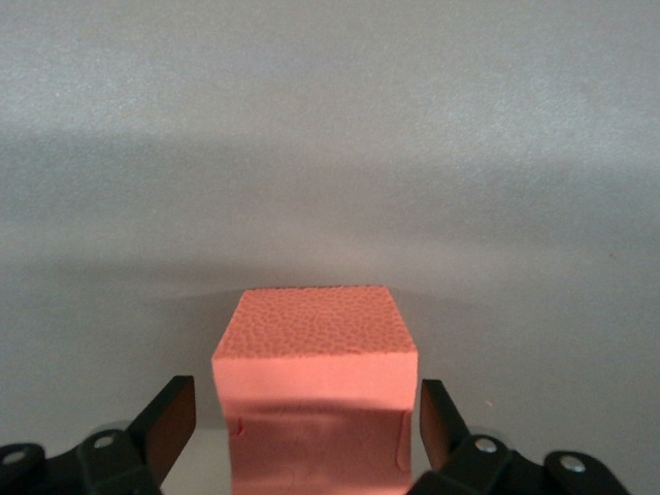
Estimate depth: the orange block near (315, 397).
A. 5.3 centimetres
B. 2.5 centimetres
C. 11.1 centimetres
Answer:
C
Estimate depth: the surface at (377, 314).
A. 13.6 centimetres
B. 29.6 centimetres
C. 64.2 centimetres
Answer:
A
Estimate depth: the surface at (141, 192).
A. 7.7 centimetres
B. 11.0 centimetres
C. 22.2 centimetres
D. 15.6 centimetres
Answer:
D
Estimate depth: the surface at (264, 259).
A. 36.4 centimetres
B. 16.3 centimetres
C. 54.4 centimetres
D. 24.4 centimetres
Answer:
B
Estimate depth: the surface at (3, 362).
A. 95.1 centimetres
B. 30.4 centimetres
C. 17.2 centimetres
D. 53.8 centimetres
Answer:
C
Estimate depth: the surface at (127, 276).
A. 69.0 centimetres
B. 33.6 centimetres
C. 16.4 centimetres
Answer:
C
